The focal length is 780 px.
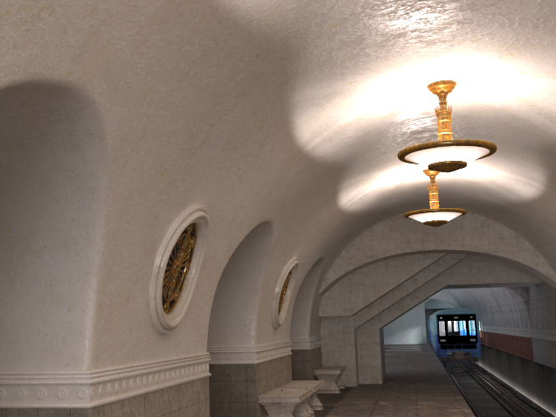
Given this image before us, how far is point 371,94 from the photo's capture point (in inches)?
324

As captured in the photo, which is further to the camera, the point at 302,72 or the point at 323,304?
the point at 323,304

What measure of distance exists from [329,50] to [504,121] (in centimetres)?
393

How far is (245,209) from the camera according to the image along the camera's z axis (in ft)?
28.6

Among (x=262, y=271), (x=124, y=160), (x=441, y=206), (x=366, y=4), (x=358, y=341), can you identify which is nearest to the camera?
(x=124, y=160)

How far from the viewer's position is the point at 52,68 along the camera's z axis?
395 centimetres

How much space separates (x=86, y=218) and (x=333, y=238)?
10415mm

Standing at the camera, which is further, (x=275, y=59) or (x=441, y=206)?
(x=441, y=206)

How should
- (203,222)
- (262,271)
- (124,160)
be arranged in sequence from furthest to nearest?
(262,271) → (203,222) → (124,160)

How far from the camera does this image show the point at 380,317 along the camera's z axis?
65.5 ft

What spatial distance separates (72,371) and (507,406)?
20275 mm

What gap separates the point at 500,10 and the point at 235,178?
9.59 feet

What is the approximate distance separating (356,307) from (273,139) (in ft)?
37.1

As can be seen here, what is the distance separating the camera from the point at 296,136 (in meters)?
8.29

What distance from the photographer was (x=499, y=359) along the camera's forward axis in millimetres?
33602

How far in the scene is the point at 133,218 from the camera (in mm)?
5854

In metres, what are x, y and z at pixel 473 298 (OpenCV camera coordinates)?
(9.76, 4.50, 39.57)

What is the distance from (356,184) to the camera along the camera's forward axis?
12416 millimetres

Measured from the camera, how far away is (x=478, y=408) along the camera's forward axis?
24131mm

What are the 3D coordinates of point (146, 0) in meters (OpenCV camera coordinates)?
(-0.73, -1.15, 4.24)

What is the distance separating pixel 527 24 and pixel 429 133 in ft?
12.9

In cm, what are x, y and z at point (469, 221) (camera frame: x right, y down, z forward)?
(423, 29, 1749)
